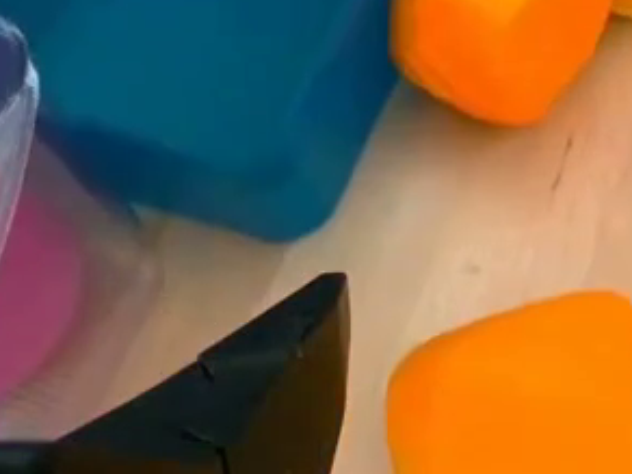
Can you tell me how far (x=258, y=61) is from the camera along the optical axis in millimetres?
256

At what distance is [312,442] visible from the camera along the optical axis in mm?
88

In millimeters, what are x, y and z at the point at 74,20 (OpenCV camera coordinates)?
(-93, -85, 286)

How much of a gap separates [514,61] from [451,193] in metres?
0.04

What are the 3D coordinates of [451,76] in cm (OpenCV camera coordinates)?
(4.2, -4.9, 21.0)

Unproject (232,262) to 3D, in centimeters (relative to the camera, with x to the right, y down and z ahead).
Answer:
(-2.4, 0.7, 21.7)

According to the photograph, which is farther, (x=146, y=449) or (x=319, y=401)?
(x=319, y=401)

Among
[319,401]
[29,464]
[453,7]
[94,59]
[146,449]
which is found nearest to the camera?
[29,464]

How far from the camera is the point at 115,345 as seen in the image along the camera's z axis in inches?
8.44

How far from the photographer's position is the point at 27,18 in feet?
0.96

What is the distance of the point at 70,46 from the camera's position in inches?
11.03

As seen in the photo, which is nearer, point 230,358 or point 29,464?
point 29,464

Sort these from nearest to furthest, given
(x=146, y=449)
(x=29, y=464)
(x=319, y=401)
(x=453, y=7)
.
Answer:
1. (x=29, y=464)
2. (x=146, y=449)
3. (x=319, y=401)
4. (x=453, y=7)

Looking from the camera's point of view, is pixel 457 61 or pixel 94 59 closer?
pixel 457 61

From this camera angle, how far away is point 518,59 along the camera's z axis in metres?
0.20

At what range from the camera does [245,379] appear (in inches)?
2.91

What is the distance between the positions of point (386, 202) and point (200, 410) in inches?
5.98

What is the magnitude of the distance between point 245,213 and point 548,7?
4.23 inches

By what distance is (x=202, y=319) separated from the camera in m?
0.21

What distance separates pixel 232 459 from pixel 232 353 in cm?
1.7

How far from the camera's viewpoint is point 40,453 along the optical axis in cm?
4.2
